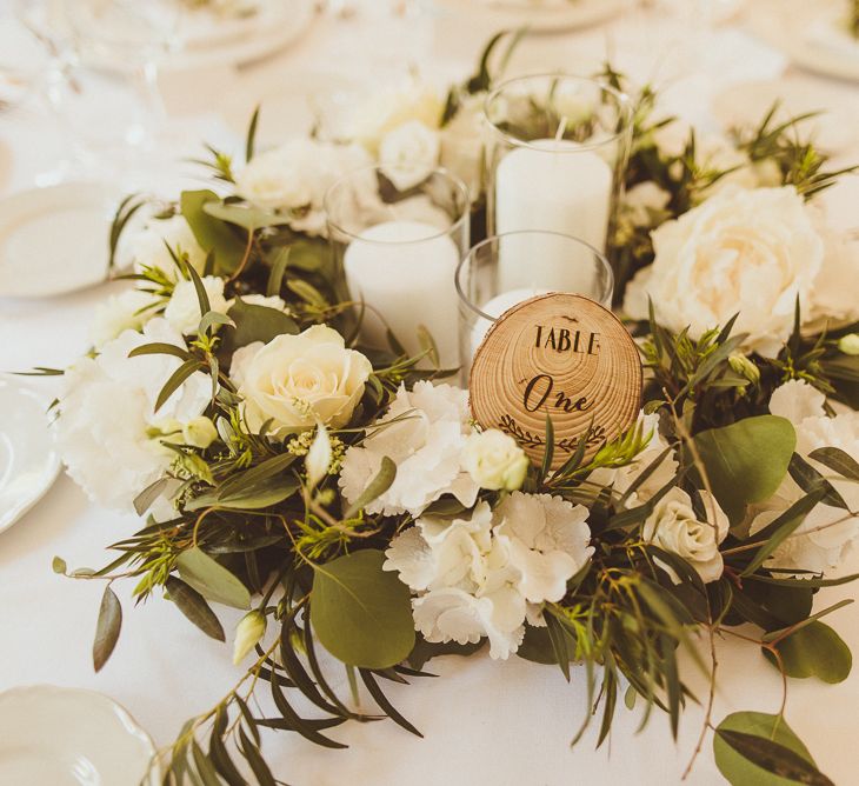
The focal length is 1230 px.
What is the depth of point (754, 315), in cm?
73.0
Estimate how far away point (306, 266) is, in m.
0.815
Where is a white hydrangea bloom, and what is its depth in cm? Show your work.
Position in the image: (124, 414)
Endpoints: (88, 494), (164, 320)
Span in the image = √((164 - 88)² + (494 - 320)²) = 190 px
Actual span ≈ 10.3 cm
Depth = focal length × actual span / span in the image = 1230 × 10.3 / 190 = 66.7 cm
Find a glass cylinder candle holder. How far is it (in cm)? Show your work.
Position in the image: (555, 164)
Endpoints: (520, 286), (572, 77)
Span in the image = √((572 - 520)² + (286 - 77)²) = 215 px
Actual span ≈ 14.5 cm
Depth = focal length × actual span / span in the image = 1230 × 14.5 / 215 = 83.0 cm
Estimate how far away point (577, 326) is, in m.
0.641
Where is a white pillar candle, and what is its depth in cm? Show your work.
Position in the image: (550, 207)
Endpoints: (528, 285), (568, 140)
Span in the image = √((568 - 528)² + (285 - 140)²) = 150 px
Actual span ≈ 9.9 cm
Depth = focal length × actual span / span in the image = 1230 × 9.9 / 150 = 81.2 cm
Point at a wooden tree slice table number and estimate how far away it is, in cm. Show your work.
Position in the image: (558, 374)
Endpoints: (471, 374), (640, 374)
Span in the image = 640 - 471 = 169 px
Actual span ≈ 8.9 cm
Depth = focal length × actual span / span in the image = 1230 × 8.9 / 169 = 64.8 cm
